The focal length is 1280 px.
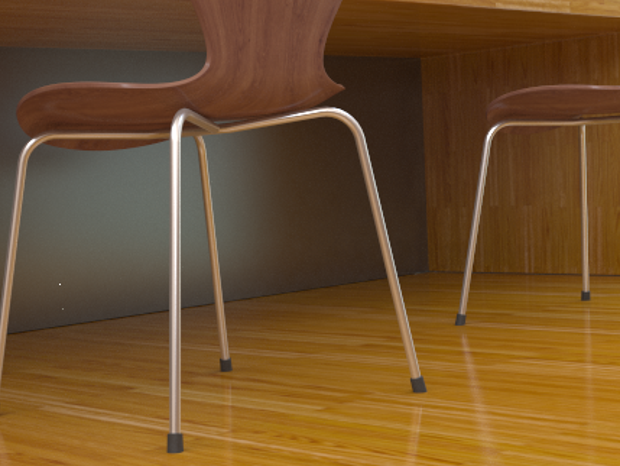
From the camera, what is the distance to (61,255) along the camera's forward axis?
2.57 m

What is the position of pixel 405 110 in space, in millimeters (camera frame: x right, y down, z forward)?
(243, -312, 3360)

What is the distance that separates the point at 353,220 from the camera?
3.21m

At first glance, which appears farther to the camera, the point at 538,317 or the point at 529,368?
the point at 538,317

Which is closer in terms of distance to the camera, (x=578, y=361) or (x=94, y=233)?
(x=578, y=361)

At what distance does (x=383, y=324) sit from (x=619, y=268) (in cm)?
92

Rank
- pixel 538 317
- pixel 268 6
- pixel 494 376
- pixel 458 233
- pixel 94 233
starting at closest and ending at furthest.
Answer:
pixel 268 6 → pixel 494 376 → pixel 538 317 → pixel 94 233 → pixel 458 233

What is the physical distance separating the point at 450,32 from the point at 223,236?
2.17 ft

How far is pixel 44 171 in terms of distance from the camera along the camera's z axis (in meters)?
2.54

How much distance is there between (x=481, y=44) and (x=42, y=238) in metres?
1.19

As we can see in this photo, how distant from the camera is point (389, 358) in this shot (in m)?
1.93

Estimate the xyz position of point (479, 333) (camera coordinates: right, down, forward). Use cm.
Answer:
(28, 17, 216)

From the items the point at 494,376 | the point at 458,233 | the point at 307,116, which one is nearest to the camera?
the point at 307,116

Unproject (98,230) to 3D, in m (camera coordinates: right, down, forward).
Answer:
(-0.44, 0.00, 2.64)

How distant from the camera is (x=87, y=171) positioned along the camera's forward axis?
103 inches

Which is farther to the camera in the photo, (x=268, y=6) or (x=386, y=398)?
(x=386, y=398)

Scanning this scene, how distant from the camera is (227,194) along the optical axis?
2.90 metres

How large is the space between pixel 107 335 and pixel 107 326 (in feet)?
0.48

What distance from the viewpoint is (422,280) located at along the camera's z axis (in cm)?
321

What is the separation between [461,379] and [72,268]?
1122 mm

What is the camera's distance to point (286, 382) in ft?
5.74

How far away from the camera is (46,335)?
8.00ft

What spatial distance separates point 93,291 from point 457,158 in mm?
1134
